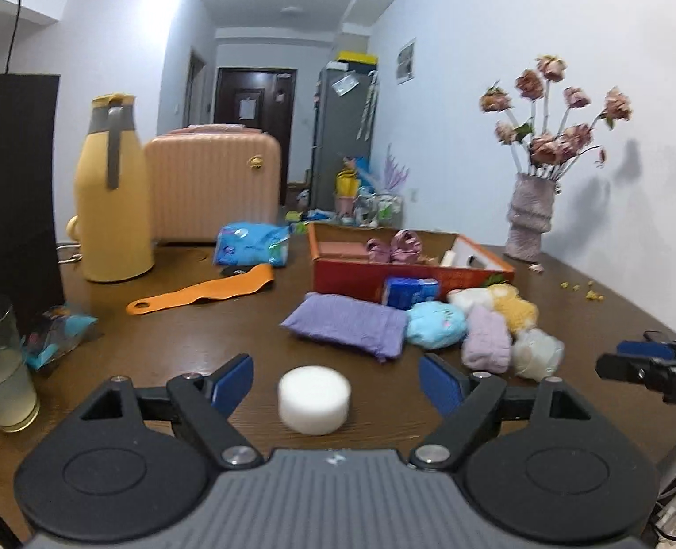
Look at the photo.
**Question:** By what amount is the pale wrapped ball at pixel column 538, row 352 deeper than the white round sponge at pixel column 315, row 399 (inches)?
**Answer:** 2.3 inches.

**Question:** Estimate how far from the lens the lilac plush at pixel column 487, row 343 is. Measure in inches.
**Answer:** 13.1 inches.

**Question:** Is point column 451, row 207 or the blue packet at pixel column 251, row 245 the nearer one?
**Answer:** The blue packet at pixel column 251, row 245.

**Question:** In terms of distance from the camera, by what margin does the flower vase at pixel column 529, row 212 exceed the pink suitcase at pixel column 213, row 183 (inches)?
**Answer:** 5.7 inches.

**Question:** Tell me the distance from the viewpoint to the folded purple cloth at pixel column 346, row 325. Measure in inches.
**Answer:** 14.6 inches.

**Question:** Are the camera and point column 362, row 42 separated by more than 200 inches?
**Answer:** No.

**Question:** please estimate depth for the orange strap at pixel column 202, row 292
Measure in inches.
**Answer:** 17.8 inches.

